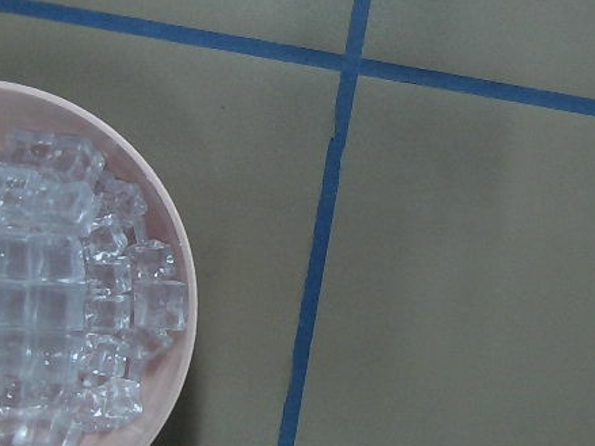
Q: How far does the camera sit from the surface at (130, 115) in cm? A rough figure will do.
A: 38 cm.
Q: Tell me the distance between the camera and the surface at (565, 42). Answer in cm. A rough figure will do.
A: 39 cm.
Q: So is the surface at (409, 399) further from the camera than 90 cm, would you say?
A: No.
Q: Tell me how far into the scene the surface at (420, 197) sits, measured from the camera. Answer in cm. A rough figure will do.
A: 38 cm.
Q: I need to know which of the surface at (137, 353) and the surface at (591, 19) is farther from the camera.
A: The surface at (591, 19).
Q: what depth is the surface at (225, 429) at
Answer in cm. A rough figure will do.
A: 37 cm.
